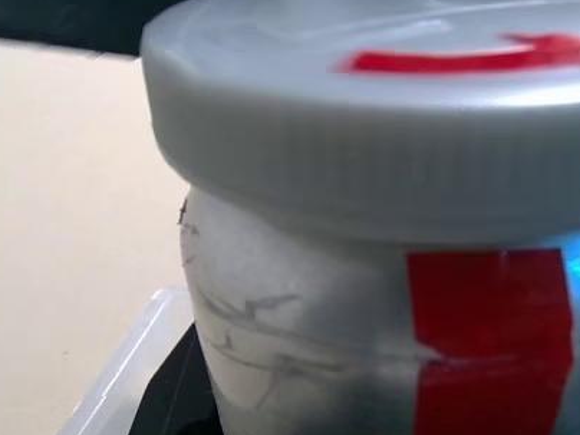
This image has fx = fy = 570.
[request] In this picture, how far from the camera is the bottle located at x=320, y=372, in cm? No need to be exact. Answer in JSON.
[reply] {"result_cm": 6}
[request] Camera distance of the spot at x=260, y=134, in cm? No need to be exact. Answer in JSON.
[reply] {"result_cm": 5}
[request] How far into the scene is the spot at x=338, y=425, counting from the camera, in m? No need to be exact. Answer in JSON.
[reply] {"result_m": 0.06}
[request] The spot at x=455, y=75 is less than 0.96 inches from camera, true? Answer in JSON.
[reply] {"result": false}
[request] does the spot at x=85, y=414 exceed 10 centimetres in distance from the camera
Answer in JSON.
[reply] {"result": true}
